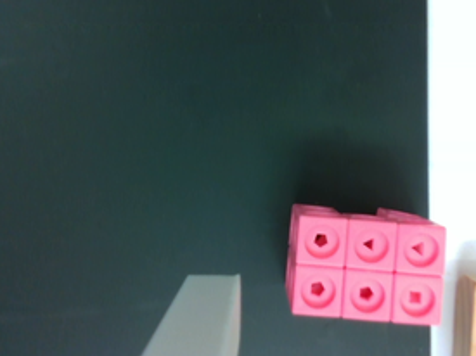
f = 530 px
depth of the pink block at pixel x=418, y=294
No need to be exact.

211 mm

Set the gripper width for the pink block at pixel x=418, y=294: how wide is it? No need to be exact.

19 mm

